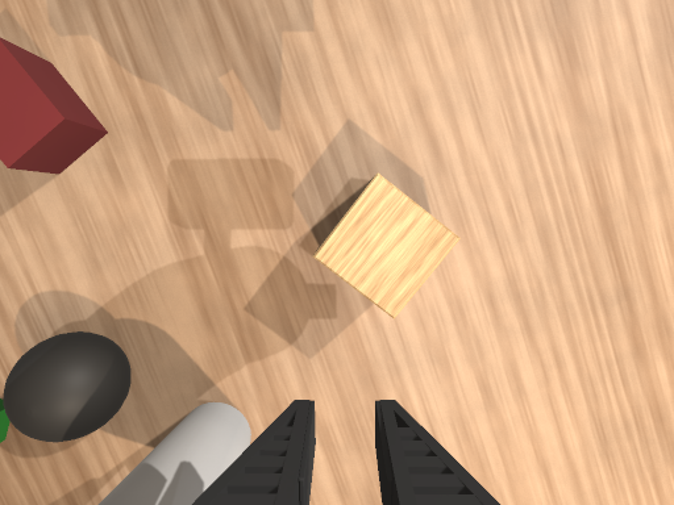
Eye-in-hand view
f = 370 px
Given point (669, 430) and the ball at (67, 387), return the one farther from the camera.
Point (669, 430)
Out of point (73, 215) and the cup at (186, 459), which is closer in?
The cup at (186, 459)
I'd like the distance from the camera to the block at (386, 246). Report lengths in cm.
19 cm
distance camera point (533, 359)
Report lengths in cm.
25 cm
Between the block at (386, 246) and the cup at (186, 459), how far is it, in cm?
15 cm
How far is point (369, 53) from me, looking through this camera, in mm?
231 mm
